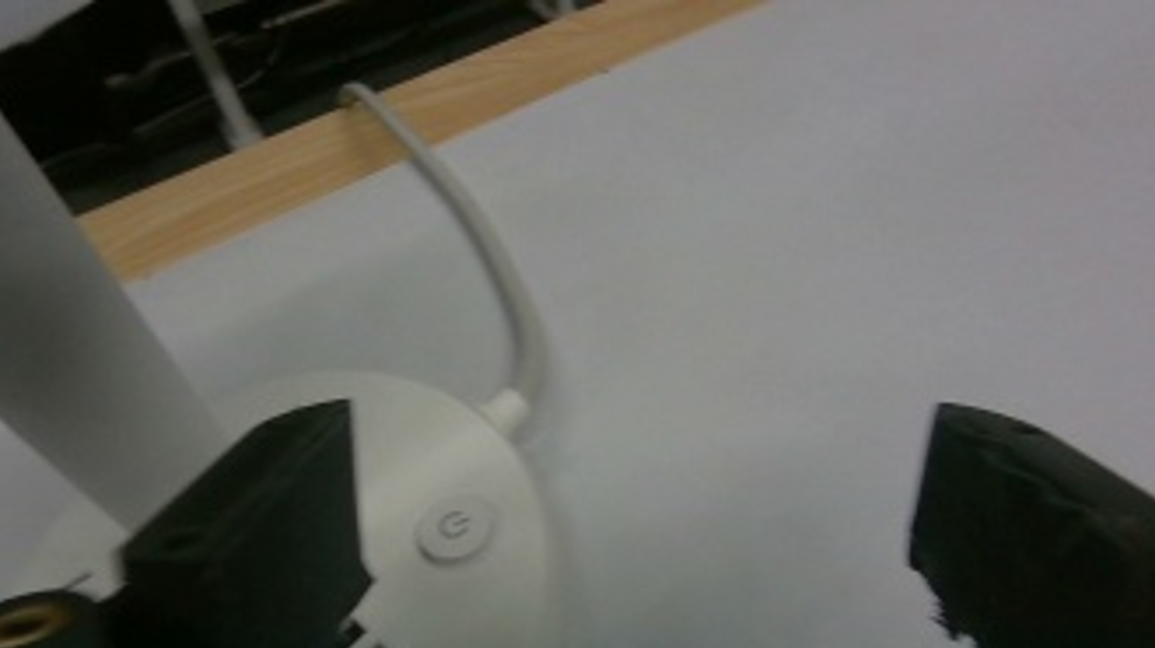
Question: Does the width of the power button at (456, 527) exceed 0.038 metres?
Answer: nope

